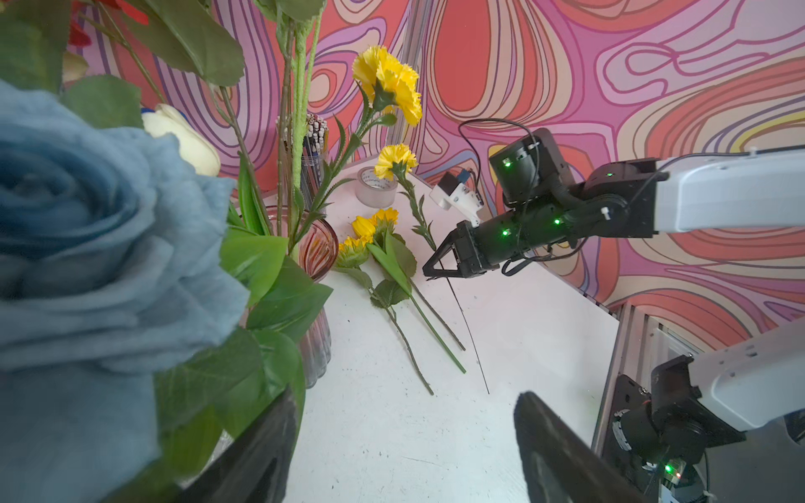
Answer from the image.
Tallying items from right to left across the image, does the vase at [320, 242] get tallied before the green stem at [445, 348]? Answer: no
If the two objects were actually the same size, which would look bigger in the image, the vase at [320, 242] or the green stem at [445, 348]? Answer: the vase
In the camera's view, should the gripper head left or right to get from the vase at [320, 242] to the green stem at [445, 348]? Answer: right
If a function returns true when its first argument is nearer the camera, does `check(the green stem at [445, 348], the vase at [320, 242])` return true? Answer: no
